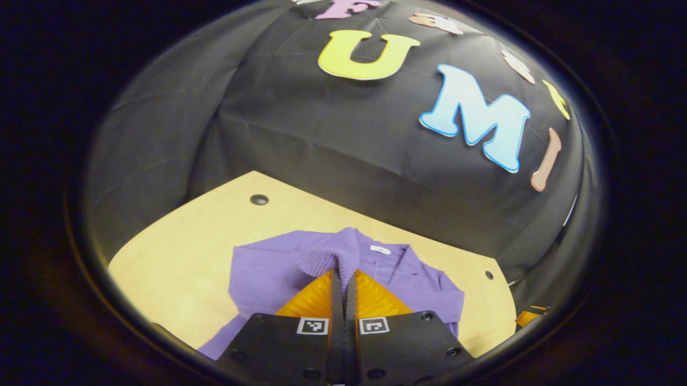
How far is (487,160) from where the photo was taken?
404 millimetres

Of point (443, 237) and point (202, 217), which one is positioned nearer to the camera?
point (202, 217)

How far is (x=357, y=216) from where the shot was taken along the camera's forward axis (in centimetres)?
58.1

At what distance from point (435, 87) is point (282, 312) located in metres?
0.65

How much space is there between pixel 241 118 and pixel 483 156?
3.166 ft

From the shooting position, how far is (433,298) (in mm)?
289

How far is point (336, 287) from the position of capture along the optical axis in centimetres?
10.4

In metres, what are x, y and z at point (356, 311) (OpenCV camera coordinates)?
(0.008, 0.072, 0.076)

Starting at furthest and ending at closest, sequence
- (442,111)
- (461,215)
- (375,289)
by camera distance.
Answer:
(461,215) → (442,111) → (375,289)

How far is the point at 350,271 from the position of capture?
0.12 meters

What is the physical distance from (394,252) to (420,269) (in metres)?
0.10

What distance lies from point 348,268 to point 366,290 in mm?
30

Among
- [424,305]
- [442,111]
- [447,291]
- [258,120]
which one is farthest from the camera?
[258,120]

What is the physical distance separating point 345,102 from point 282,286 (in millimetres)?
585

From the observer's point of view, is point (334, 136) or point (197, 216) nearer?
point (197, 216)

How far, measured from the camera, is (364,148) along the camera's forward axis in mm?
511

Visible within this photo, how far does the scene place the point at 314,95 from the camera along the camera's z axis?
496mm

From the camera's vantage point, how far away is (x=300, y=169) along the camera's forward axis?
607 millimetres

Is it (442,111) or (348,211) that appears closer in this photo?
(442,111)

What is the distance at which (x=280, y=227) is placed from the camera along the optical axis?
1.377ft

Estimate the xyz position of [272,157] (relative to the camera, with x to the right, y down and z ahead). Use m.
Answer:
(-0.279, -0.178, 0.626)

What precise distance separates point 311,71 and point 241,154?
504mm

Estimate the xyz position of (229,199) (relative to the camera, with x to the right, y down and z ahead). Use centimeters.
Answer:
(-34.6, 0.6, 44.2)
